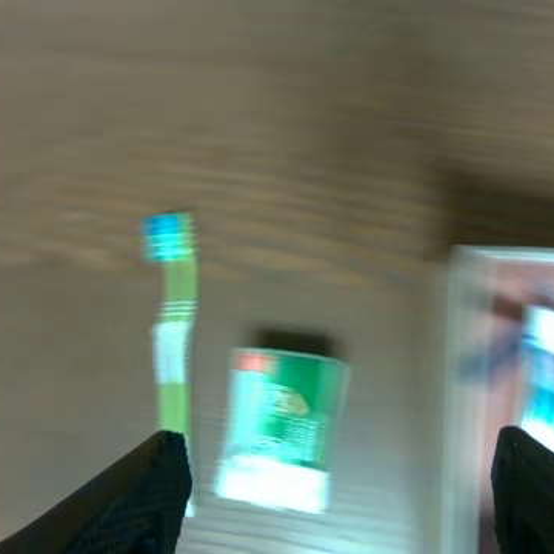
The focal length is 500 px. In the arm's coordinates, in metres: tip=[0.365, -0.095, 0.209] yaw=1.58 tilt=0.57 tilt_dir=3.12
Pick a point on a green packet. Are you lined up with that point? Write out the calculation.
Green packet: pixel (288, 385)
Spot straight below the gripper: (320, 375)
Gap right in the picture: about -0.018 m
Gap up in the picture: about -0.006 m
Picture right, in the arm's axes = (cos(yaw), sin(yaw)) = (cos(1.58), sin(1.58)) = (-0.009, 1.000)
Picture up, in the arm's axes = (-sin(yaw), cos(yaw)) = (-1.000, -0.009)
Move = gap right * picture right + gap up * picture up = -0.018 * (-0.009, 1.000) + (-0.006) * (-1.000, -0.009) = (0.006, -0.018) m
New position = tip + move = (0.365, -0.095) + (0.006, -0.018) = (0.371, -0.113) m
Distance to move = sqrt(0.006^2 + (-0.018)^2) = 0.019 m
Lined up (within 0.02 m)? 0.019 < 0.02, so yes
